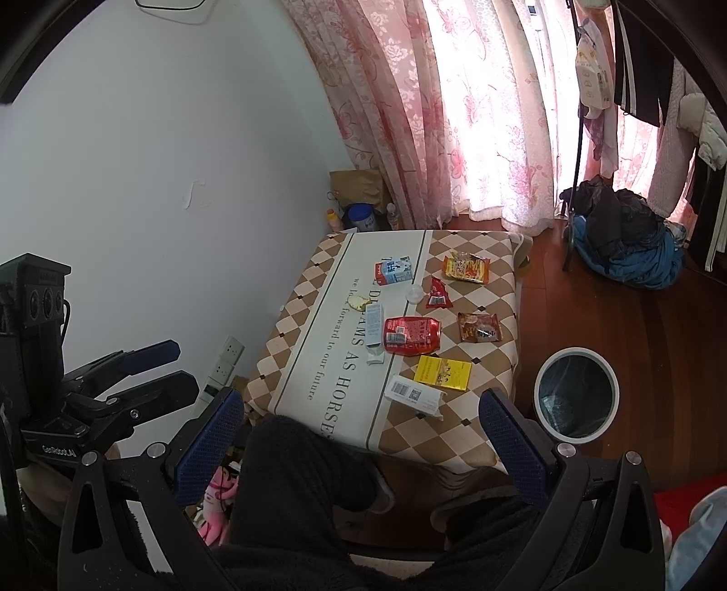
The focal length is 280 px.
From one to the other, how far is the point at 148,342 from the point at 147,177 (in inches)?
20.33

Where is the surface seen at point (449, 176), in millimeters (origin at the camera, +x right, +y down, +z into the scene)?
(401, -606, 1137)

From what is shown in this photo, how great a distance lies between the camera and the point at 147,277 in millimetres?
673

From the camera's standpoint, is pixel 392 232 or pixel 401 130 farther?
pixel 401 130

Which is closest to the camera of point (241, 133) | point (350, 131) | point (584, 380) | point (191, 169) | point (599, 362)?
point (599, 362)

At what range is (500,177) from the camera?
1035 mm

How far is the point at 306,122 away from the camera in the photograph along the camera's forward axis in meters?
1.16

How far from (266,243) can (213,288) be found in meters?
0.31

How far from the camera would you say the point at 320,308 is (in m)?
0.70

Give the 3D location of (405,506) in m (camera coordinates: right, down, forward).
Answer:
(0.135, 0.618, 0.715)

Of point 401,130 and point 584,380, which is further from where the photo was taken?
point 401,130

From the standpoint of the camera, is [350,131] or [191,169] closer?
[191,169]

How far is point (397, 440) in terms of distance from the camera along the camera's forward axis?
0.45 metres

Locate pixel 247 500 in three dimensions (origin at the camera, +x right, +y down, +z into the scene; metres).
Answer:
(-0.168, 0.280, 0.316)

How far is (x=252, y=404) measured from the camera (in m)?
0.60

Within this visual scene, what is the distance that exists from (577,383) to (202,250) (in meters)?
1.27

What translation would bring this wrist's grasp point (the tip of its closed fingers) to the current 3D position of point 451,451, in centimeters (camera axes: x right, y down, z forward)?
(14.8, 19.9, 27.7)

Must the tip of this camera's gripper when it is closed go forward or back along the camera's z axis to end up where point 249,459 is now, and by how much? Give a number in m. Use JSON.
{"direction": "forward", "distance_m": 0.245}

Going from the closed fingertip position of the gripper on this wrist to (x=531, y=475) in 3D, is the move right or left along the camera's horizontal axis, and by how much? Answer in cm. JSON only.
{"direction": "right", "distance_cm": 5.1}

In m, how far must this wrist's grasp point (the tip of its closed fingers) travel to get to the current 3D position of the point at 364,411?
0.41

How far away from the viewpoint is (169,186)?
0.68m

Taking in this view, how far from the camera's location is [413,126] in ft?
3.02

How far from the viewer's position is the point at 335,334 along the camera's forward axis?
2.089ft

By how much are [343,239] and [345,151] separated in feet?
2.42

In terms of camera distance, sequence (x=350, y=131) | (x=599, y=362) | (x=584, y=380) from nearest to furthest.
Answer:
(x=599, y=362)
(x=584, y=380)
(x=350, y=131)

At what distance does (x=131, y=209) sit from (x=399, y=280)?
2.650 feet

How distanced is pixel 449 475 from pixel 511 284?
41.6 cm
